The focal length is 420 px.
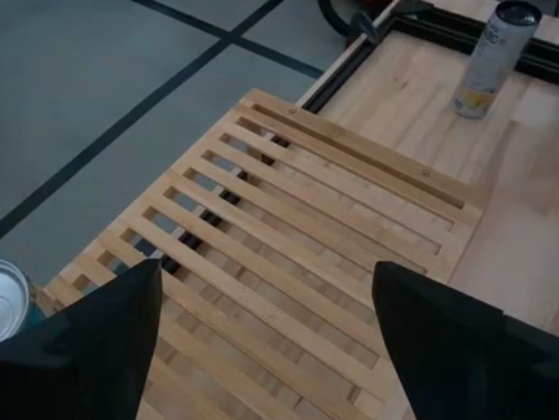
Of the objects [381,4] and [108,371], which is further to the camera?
[381,4]

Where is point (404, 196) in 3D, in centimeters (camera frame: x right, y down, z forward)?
(10.7, -1.2, 37.6)

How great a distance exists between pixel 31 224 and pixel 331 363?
1566 millimetres

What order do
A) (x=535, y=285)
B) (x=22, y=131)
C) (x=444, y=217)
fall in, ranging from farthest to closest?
(x=22, y=131), (x=535, y=285), (x=444, y=217)

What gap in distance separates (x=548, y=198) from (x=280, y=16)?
2.058 meters

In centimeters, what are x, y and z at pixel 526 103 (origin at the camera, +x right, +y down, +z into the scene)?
(38.4, -16.8, 69.2)

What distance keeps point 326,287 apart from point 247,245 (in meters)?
0.077

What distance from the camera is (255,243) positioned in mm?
362

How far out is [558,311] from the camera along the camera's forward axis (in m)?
0.502

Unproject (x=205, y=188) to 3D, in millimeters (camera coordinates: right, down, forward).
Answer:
(-71, -20, 392)

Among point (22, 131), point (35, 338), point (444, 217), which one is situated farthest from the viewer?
point (22, 131)

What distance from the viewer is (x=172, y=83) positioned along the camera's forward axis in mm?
1987

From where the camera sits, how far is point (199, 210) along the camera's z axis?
371mm

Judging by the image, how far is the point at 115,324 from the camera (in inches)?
2.73

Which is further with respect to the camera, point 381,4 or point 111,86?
point 381,4

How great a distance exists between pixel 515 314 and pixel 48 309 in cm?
49.1

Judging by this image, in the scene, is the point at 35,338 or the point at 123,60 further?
the point at 123,60

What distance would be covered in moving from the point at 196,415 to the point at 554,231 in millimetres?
507

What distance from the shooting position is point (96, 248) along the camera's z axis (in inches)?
13.37

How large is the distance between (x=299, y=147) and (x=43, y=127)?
1793 millimetres

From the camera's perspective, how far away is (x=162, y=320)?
30.7 cm

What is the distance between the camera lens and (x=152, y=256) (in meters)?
0.344

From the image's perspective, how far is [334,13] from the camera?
215.5 centimetres
